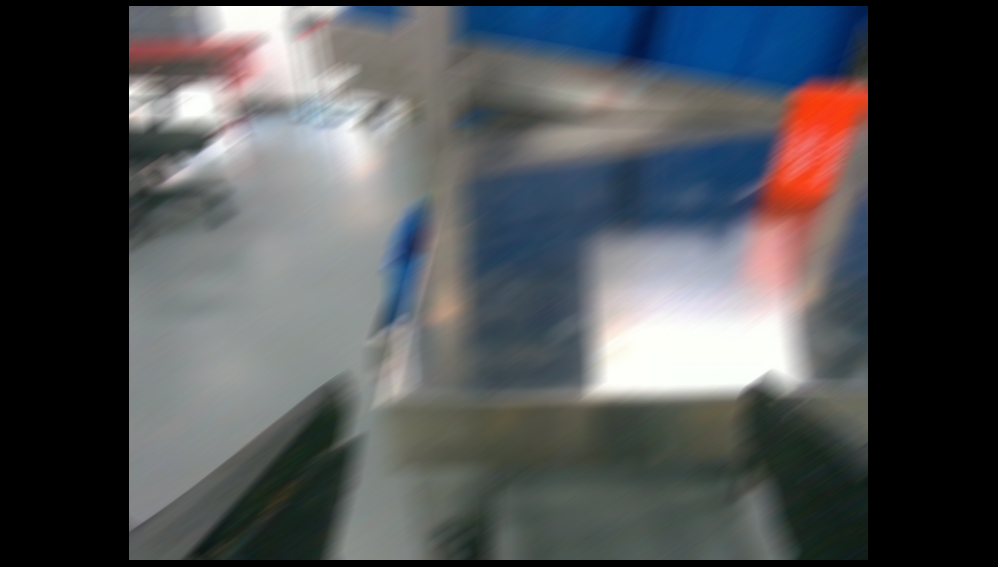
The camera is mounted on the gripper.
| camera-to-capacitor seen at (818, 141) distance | 0.35 metres. |
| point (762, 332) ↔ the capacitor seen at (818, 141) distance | 0.21 metres. |
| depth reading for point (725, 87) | 0.70 metres. |
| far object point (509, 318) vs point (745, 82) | Point (745, 82). |
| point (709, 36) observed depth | 0.69 metres. |
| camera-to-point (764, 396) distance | 0.09 metres. |
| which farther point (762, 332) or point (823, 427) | Point (762, 332). |
